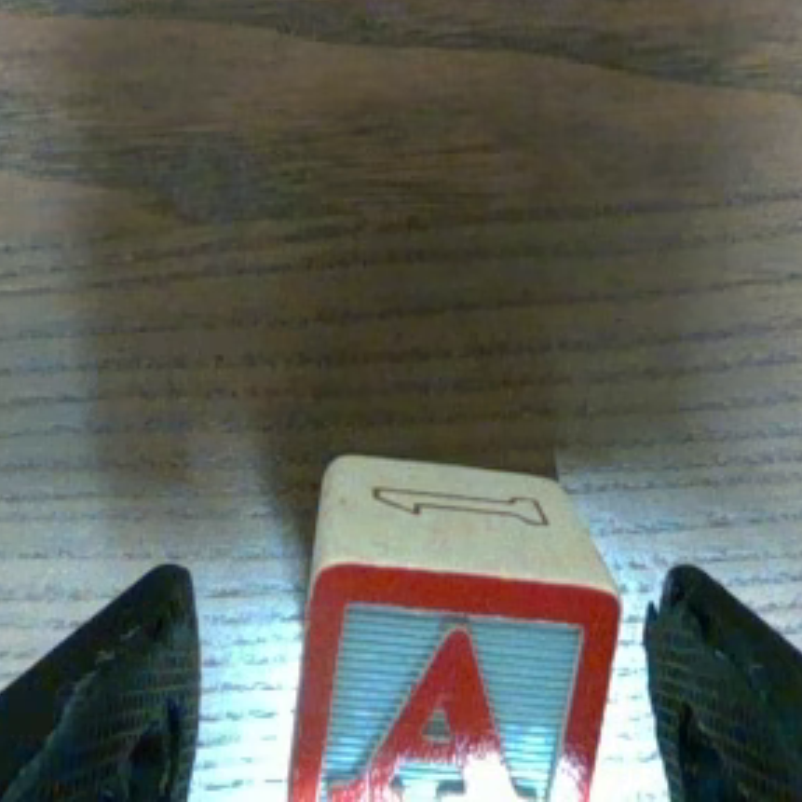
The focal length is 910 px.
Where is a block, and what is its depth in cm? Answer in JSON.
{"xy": [462, 610], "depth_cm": 8.4}
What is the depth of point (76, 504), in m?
0.11
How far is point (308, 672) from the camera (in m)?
0.08
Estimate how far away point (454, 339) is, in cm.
11.1
